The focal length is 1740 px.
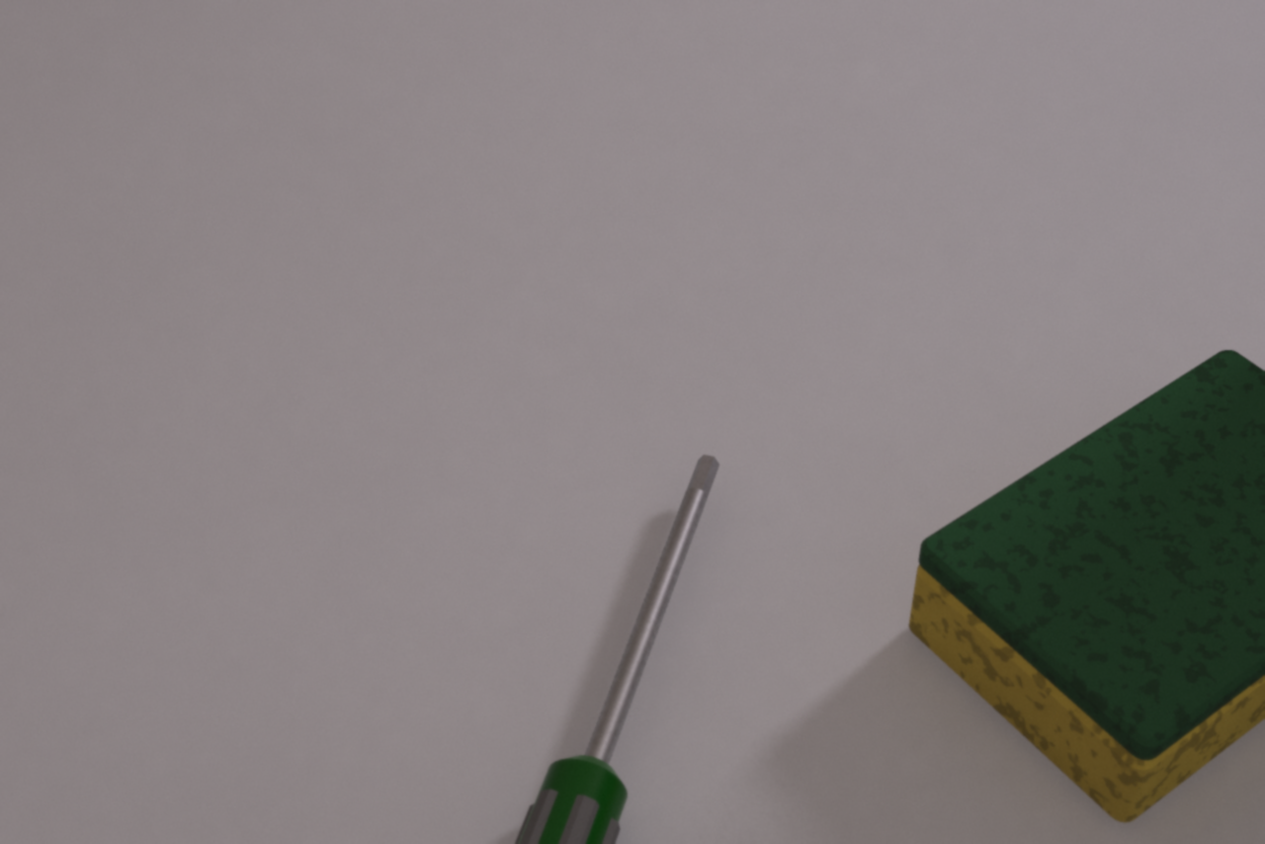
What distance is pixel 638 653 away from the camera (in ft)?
1.070

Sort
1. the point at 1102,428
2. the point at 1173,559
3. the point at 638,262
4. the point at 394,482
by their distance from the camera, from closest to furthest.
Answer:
the point at 1173,559 < the point at 1102,428 < the point at 394,482 < the point at 638,262

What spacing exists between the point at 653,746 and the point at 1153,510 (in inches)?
4.09

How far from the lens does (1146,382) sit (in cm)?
38.8

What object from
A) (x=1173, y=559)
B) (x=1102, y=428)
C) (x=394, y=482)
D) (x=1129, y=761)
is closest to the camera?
(x=1129, y=761)

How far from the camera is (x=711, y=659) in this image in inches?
13.29

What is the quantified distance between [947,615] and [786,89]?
19.2 cm

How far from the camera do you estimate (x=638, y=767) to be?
321 mm

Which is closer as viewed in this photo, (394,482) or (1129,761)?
(1129,761)

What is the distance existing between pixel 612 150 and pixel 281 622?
16.6 cm

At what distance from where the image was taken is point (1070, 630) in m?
0.307

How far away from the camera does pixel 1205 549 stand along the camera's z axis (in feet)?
1.048

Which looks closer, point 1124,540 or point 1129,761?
point 1129,761

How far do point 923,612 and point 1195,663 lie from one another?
0.170 ft

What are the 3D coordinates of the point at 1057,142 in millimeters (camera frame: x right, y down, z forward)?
(110, -72, 450)

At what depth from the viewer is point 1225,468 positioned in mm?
333

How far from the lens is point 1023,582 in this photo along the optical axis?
12.40 inches

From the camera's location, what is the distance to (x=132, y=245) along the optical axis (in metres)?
0.429

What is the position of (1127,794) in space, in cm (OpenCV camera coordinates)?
(8.6, 6.5, 30.2)

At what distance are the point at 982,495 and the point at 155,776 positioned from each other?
6.90 inches

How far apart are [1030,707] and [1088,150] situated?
0.607 ft

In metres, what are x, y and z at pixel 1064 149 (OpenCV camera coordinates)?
(0.111, -0.070, 0.447)
